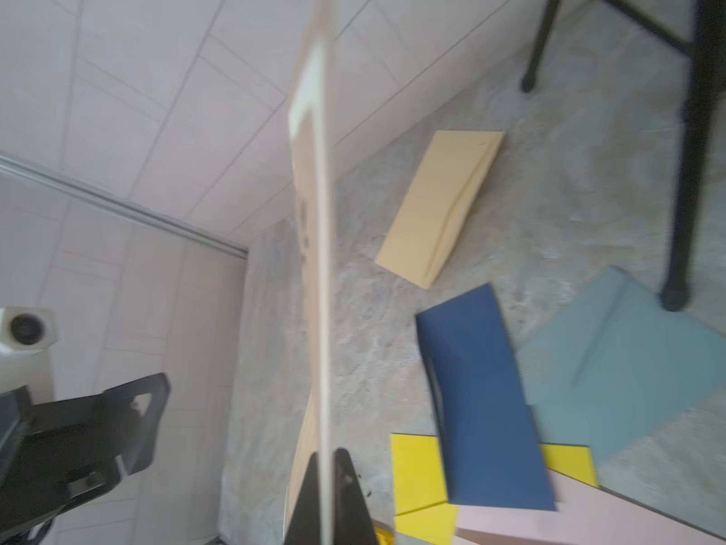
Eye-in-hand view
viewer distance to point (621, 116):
367mm
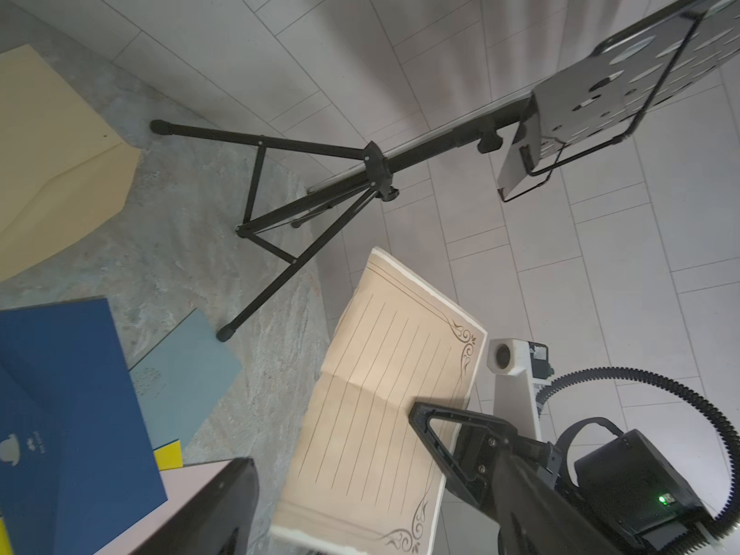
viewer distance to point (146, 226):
405mm
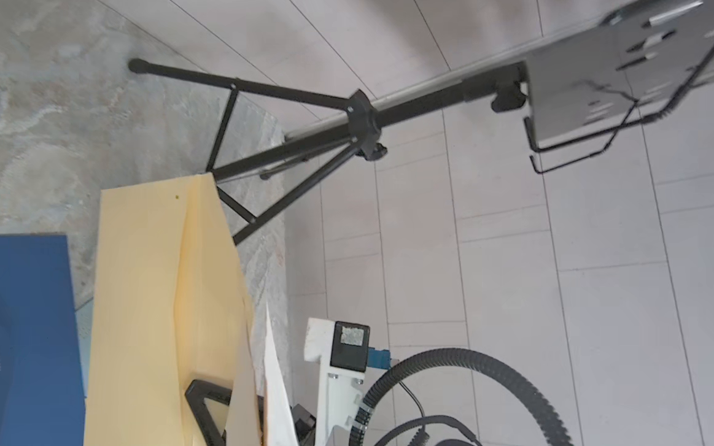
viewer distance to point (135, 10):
515mm
